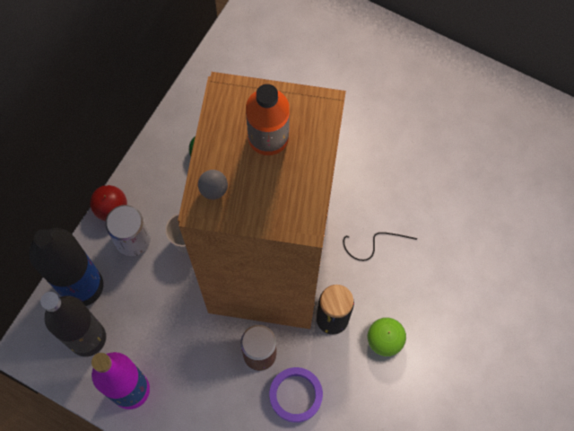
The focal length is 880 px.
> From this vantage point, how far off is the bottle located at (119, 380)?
Around 150 cm.
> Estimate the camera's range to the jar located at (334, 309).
Around 161 cm.
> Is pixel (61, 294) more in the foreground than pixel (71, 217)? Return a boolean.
True
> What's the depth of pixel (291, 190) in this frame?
Around 128 cm.
